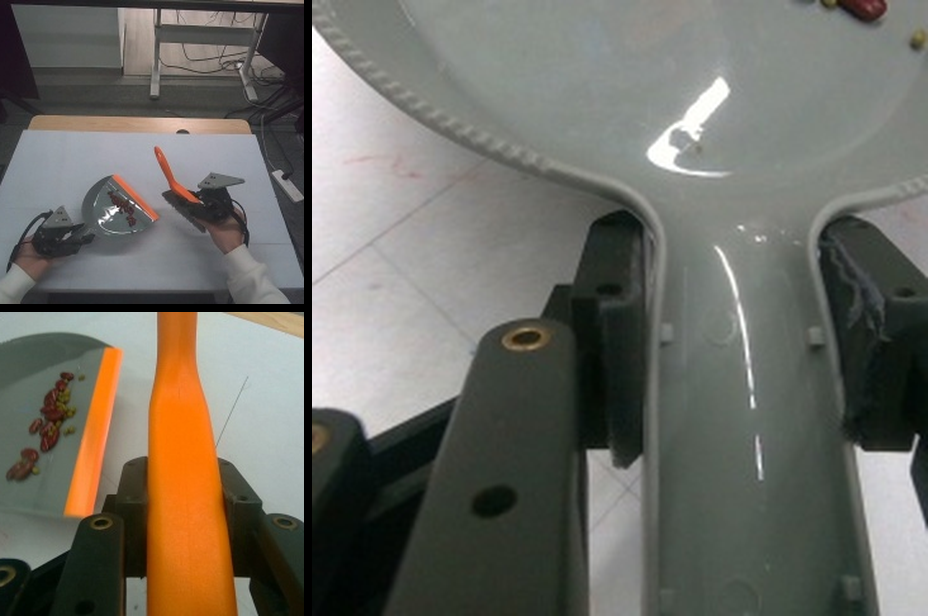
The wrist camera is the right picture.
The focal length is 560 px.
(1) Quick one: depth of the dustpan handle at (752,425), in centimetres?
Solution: That's 8.1 centimetres.
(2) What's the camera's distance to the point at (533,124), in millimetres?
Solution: Looks like 116 millimetres.
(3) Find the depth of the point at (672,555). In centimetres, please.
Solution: It's 7.5 centimetres away.
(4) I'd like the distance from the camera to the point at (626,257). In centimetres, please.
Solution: Approximately 8.7 centimetres.
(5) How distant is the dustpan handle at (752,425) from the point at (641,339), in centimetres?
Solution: Best guess: 2.1 centimetres.
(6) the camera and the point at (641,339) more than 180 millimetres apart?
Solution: No
